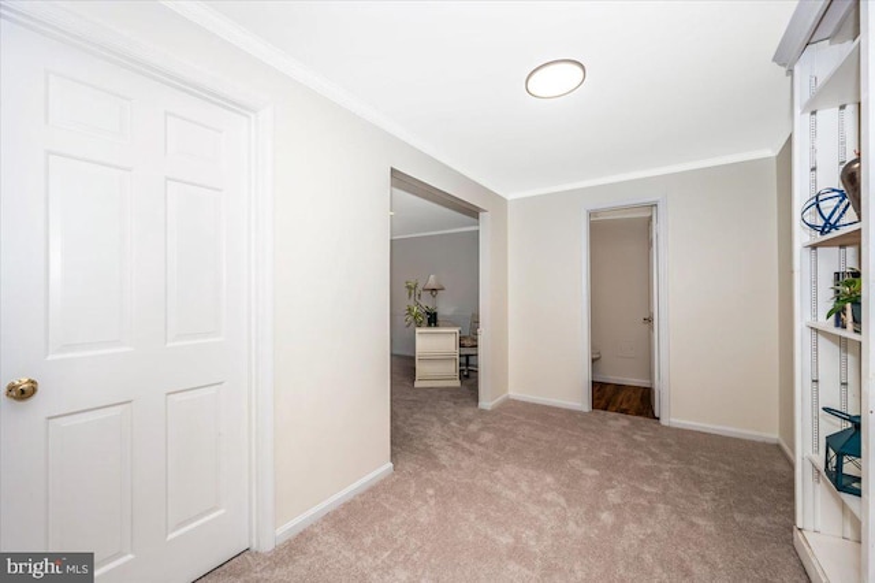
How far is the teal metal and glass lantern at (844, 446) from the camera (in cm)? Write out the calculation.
Opposite edges: (840, 410), (844, 493)
Actual size: about 32.2 cm
Size in pixels = sqrt((844 - 840)^2 + (493 - 410)^2) = 83 px
Focal length: about 350 px
Depth = focal length * actual size / size in pixels = 350 * 32.2 / 83 = 135.8 cm
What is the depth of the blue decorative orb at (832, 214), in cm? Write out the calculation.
Opposite edges: (800, 220), (850, 202)
Actual size: about 22.7 cm
Size in pixels = sqrt((850 - 800)^2 + (220 - 202)^2) = 53 px
Depth = focal length * actual size / size in pixels = 350 * 22.7 / 53 = 149.9 cm
